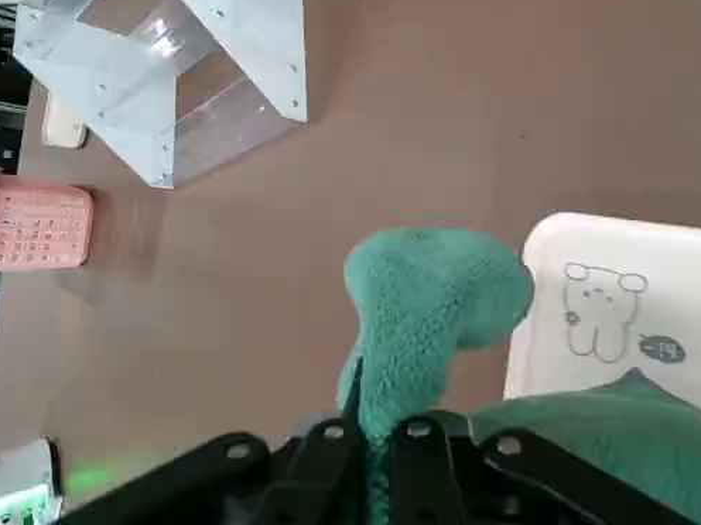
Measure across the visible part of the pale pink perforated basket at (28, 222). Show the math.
Physical size: about 16.3 cm
Edges: (31, 179), (31, 268)
Size in the image = 268 - 179 = 89 px
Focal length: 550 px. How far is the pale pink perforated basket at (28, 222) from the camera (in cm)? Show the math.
Depth = focal length * physical size / size in the image = 550 * 16.3 / 89 = 100.7 cm
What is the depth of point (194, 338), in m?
0.748
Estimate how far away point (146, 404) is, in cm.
82.4
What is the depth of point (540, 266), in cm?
40.7
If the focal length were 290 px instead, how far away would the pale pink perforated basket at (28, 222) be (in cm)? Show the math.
Depth = focal length * physical size / size in the image = 290 * 16.3 / 89 = 53.1 cm
